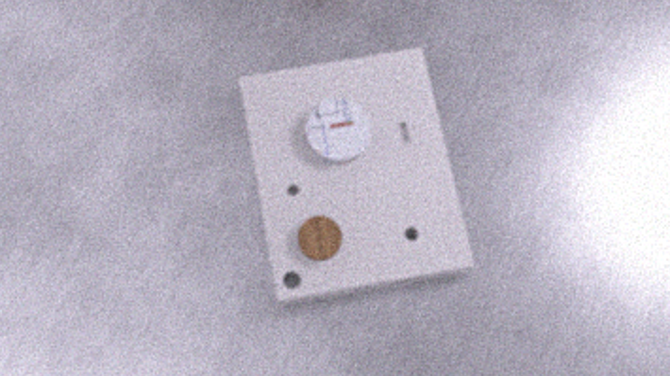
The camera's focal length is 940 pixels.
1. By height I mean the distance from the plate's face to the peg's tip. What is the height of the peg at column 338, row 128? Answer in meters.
0.011
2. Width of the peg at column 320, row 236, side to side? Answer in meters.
0.033
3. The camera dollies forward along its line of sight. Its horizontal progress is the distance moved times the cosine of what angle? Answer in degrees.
73
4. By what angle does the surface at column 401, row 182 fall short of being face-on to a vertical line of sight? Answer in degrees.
0
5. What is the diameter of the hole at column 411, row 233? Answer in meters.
0.011
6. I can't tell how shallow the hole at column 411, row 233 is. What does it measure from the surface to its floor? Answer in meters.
0.013
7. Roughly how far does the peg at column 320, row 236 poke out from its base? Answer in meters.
0.008
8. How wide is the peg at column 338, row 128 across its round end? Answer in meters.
0.049
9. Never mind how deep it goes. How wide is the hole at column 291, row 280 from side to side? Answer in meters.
0.013
